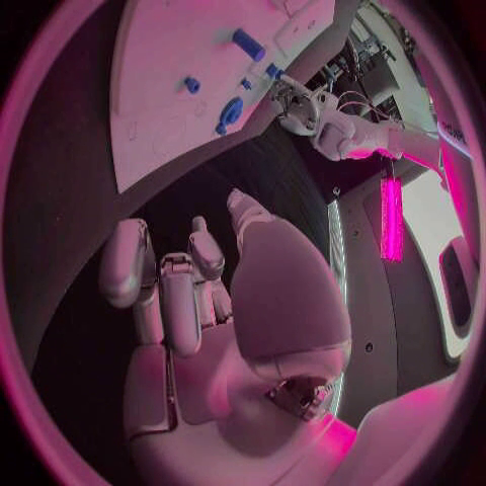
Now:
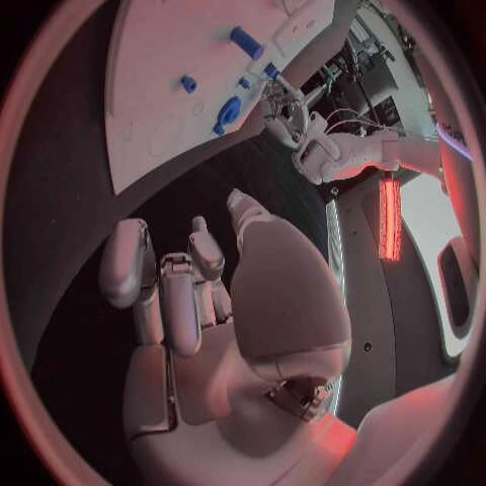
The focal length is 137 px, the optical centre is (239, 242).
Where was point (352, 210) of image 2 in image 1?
[354, 210]
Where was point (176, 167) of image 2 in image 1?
[179, 167]
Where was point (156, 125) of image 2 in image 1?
[160, 124]
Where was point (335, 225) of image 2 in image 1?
[337, 225]
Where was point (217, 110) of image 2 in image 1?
[219, 111]
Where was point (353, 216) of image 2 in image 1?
[355, 216]
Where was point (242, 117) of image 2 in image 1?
[244, 118]
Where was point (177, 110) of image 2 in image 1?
[181, 111]
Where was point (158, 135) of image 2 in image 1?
[162, 135]
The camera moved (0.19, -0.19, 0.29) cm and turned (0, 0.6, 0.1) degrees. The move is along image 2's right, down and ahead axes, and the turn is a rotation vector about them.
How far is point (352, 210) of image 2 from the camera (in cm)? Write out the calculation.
Same point in image 1: (354, 210)
Lens distortion: too large to triangulate
Depth by eye: about 201.6 cm
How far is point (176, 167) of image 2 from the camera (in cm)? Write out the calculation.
Same point in image 1: (179, 167)
Lens distortion: too large to triangulate
Depth by eye: about 28.3 cm
